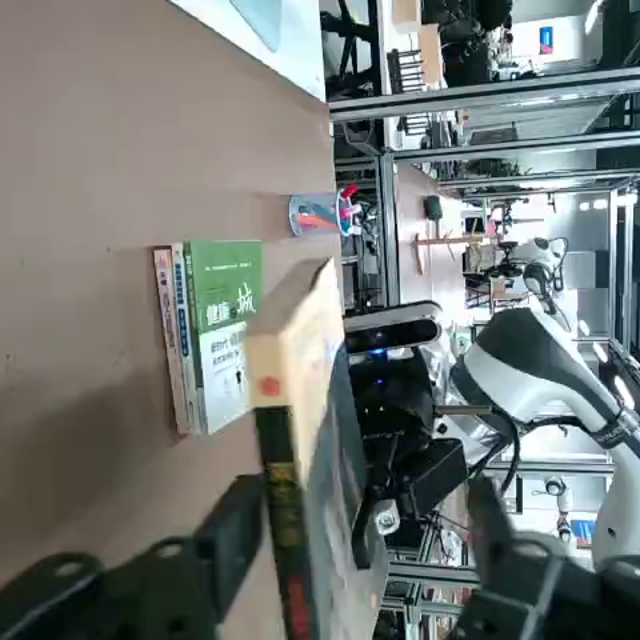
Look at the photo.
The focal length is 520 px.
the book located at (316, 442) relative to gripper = Left 14 mm; up 21 mm; back 11 mm
